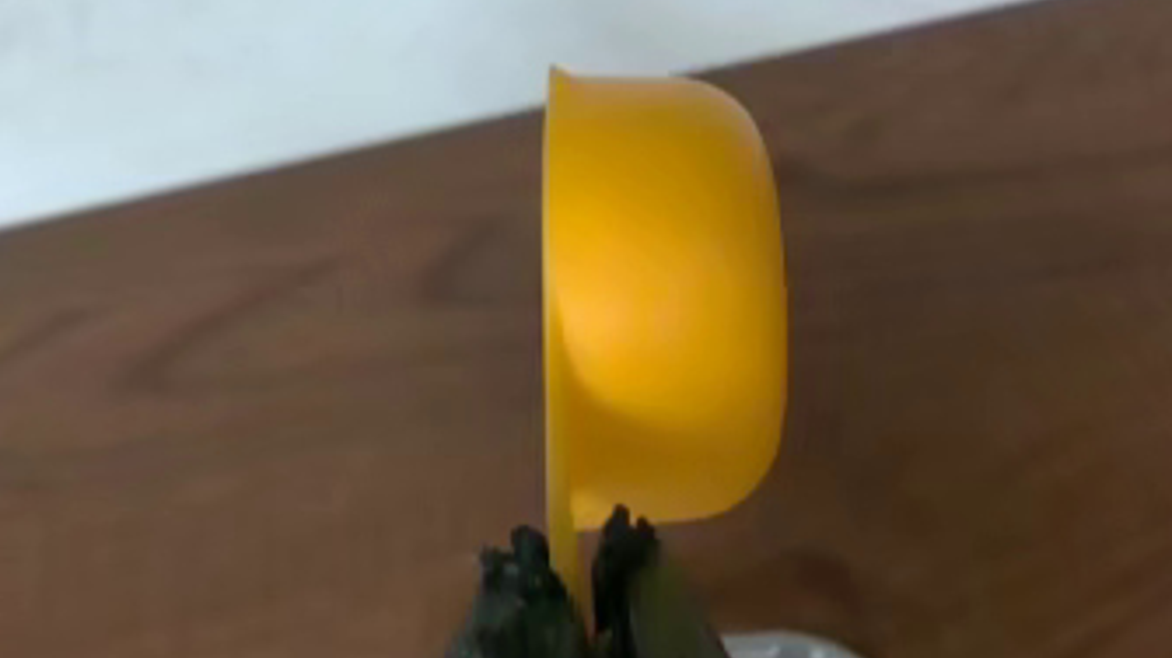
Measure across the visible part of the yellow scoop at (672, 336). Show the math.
True size ≈ 2.3 cm
Edge pixels: (547, 336), (785, 336)
Size in pixels = 785 − 547 = 238 px
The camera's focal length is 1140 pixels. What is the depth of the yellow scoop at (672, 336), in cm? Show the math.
Depth = focal length × true size ÷ size in pixels = 1140 × 2.3 ÷ 238 = 11.0 cm
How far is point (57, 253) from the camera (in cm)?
54.7
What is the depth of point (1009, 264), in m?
0.485
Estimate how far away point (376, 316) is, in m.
0.505
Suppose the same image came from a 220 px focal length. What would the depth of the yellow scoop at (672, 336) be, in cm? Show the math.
Depth = focal length × true size ÷ size in pixels = 220 × 2.3 ÷ 238 = 2.1 cm
